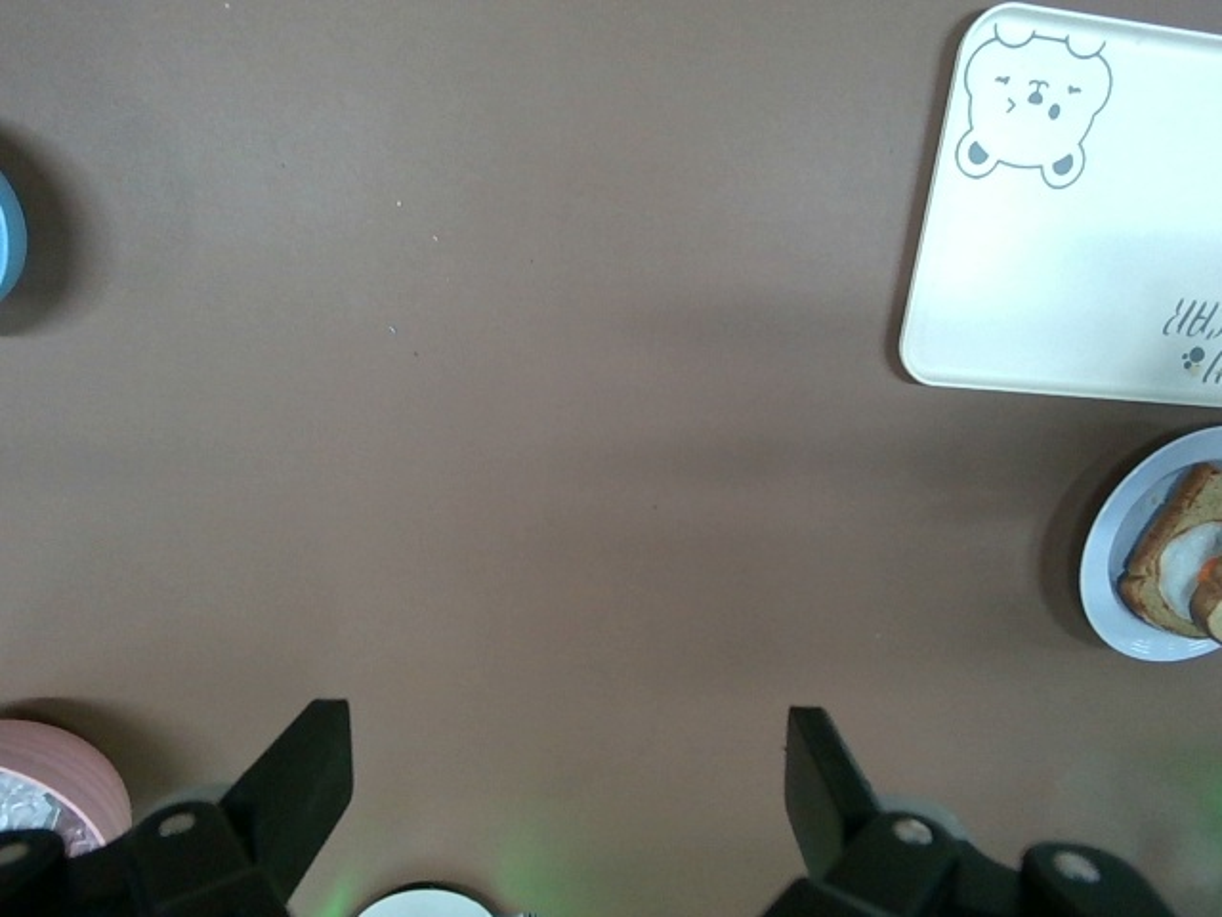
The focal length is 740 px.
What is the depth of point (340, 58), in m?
0.468
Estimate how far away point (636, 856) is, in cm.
68.7
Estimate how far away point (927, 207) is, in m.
0.543
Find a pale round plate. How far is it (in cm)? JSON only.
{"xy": [1135, 501], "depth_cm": 60.9}
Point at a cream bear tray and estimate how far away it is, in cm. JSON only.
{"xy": [1066, 277], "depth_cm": 57.5}
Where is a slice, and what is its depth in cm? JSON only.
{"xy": [1180, 539], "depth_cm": 62.2}
